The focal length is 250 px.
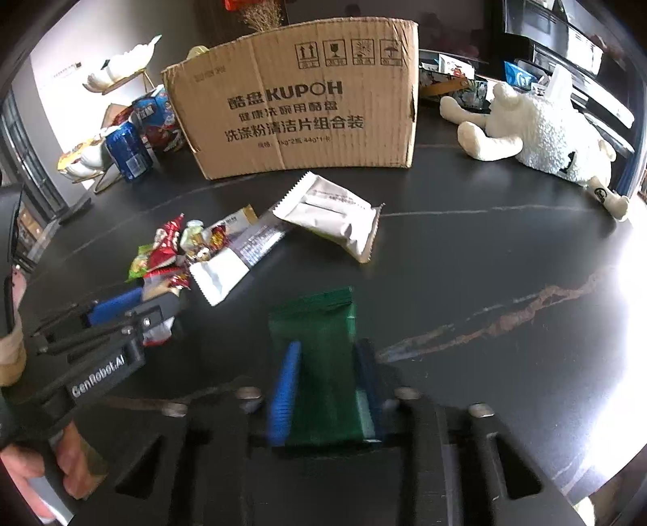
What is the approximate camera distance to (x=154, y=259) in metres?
0.178

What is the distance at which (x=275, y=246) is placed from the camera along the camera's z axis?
0.609 feet

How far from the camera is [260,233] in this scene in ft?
0.574

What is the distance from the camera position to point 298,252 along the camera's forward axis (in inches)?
7.07

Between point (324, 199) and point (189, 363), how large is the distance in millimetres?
144

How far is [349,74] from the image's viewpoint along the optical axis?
0.482 ft

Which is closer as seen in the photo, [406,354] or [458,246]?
[406,354]

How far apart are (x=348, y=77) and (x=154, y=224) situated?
0.251m

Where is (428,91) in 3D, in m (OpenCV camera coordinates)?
(0.173, -0.322, 0.313)

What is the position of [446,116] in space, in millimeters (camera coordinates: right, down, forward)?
(187, -254, 297)

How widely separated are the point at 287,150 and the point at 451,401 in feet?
0.807

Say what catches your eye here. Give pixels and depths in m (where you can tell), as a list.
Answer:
- beige pouch (334, 216): 0.158 m
- dark green packet (315, 363): 0.115 m
- white plush sheep (541, 129)

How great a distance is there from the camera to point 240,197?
0.230 meters

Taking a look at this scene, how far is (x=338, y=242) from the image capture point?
168mm

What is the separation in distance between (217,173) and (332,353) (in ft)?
0.790

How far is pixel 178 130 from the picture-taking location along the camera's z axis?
0.335 m

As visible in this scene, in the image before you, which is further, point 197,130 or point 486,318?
point 197,130

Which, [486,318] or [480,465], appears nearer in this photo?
[480,465]
